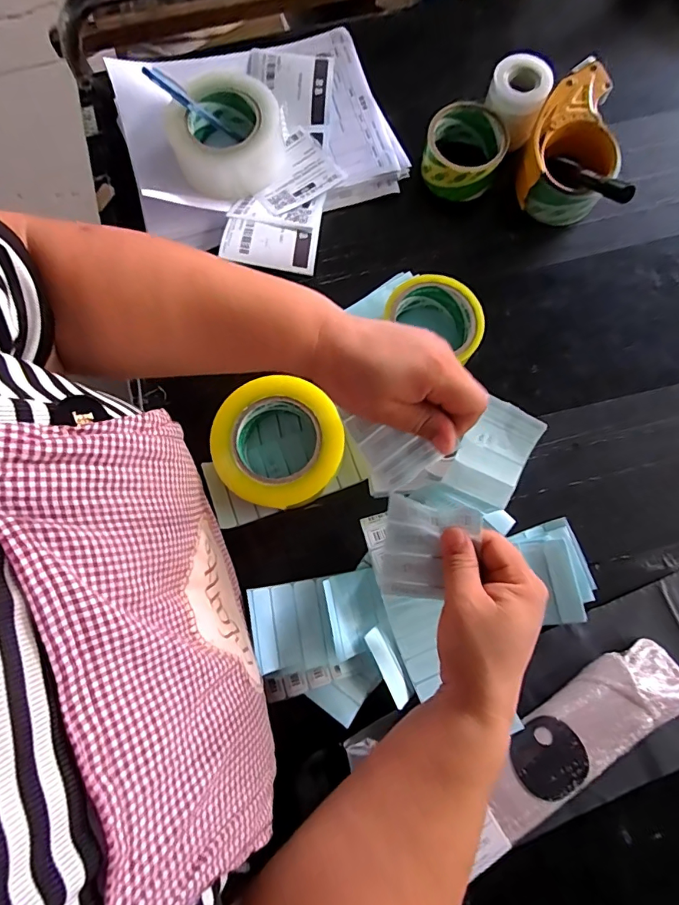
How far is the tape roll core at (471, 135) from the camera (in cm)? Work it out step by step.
Endpoints: (464, 100), (464, 202)
True size ~ 11.5 cm
Size in the image = 202 - 100 = 102 px
Focal length ~ 450 px
Depth = focal length * true size / size in the image = 450 * 11.5 / 102 = 50.7 cm
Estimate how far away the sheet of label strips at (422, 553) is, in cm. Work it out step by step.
Endpoints: (401, 494), (401, 596)
True size ~ 7.6 cm
Size in the image = 596 - 494 = 102 px
Depth = focal length * true size / size in the image = 450 * 7.6 / 102 = 33.5 cm
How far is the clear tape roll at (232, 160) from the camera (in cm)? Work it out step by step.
Endpoints: (230, 72), (231, 202)
True size ~ 14.5 cm
Size in the image = sqrt((231 - 230)**2 + (202 - 72)**2) = 130 px
Depth = focal length * true size / size in the image = 450 * 14.5 / 130 = 50.2 cm
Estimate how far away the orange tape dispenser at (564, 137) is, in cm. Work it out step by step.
Endpoints: (601, 63), (529, 216)
True size ~ 18.7 cm
Size in the image = sqrt((601 - 529)**2 + (216 - 63)**2) = 169 px
Depth = focal length * true size / size in the image = 450 * 18.7 / 169 = 49.8 cm
